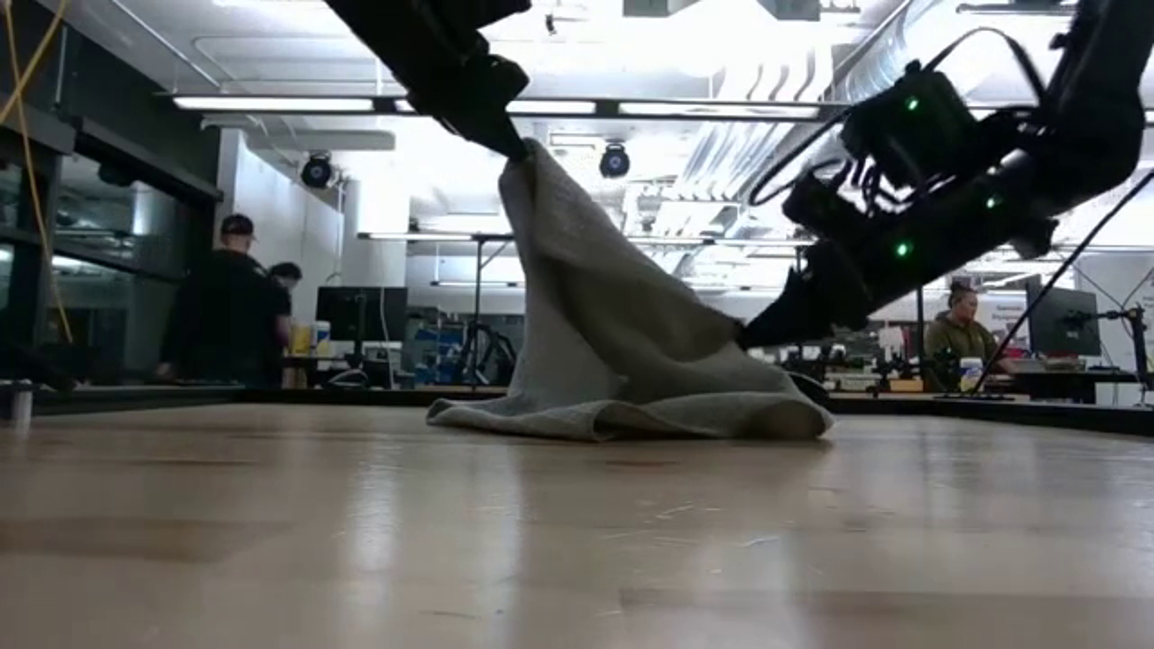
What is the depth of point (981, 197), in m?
0.385
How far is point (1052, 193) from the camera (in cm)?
38.9
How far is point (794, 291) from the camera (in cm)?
43.2
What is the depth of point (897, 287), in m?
0.410
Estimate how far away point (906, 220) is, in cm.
40.4
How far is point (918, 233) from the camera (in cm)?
39.8
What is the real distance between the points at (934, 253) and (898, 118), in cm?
9.6
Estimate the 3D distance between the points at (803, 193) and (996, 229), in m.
0.123
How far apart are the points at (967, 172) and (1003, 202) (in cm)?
3.3
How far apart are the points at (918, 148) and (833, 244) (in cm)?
11.0
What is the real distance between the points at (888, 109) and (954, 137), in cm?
4.6
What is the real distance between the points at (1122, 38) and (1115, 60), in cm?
1.5
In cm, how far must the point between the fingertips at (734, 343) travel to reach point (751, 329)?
2.0
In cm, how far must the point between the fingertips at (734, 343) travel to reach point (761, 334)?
2.6
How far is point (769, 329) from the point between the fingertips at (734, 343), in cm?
3.2
